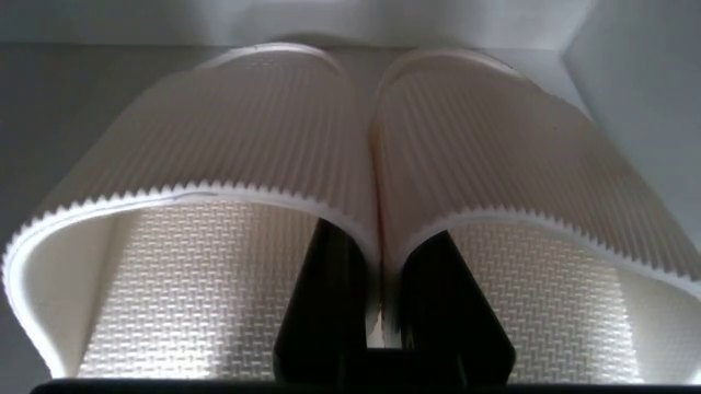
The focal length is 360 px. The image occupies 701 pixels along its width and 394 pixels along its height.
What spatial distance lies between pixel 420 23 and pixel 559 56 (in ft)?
0.327

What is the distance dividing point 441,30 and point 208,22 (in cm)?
15.1

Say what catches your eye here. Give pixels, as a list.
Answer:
- white slippers (372, 164)

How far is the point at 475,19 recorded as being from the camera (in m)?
0.231

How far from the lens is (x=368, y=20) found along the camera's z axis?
0.762 ft

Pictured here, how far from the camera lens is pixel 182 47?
0.798ft

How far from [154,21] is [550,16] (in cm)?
25.2

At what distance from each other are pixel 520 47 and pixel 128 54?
26.4cm

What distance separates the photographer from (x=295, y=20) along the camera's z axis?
0.232 m

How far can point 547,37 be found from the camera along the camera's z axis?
0.239m

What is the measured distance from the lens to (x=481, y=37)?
242mm

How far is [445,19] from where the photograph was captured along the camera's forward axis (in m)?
0.232

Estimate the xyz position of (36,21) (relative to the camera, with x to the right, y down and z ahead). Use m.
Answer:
(-0.199, -0.110, 0.232)

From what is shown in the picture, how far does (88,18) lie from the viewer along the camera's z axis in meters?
0.230

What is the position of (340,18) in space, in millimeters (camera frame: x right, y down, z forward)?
(-5, -112, 231)
